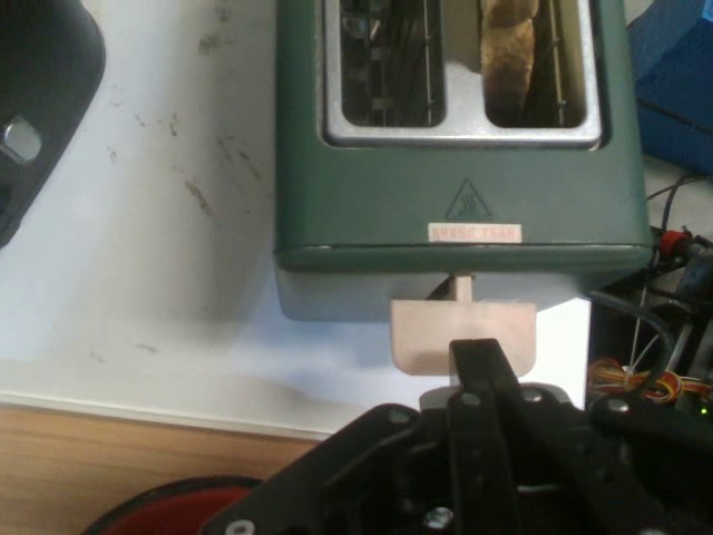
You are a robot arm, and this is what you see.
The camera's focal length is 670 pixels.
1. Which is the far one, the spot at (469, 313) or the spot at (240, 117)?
the spot at (240, 117)
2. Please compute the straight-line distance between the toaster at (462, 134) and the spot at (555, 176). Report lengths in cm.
roughly 3.3 cm
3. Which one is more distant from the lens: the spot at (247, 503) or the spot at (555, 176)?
the spot at (555, 176)
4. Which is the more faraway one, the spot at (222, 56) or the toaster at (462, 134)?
the spot at (222, 56)
